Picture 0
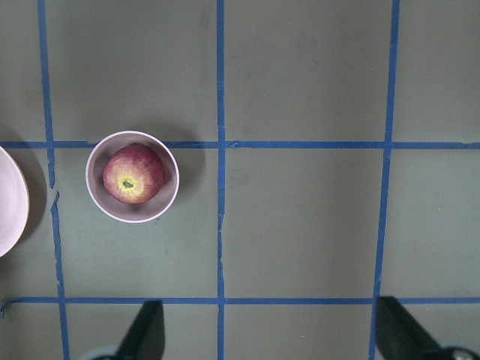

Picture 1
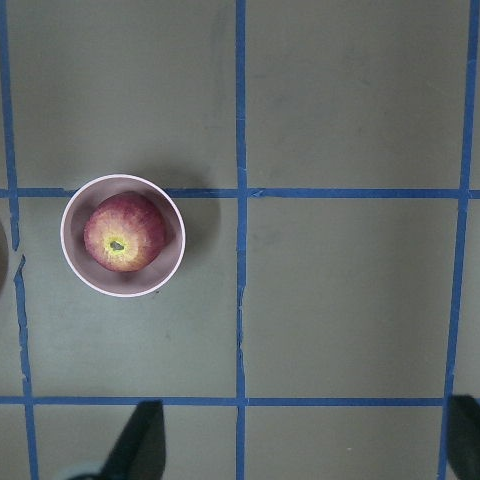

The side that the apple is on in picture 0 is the left.
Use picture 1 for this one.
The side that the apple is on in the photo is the left.
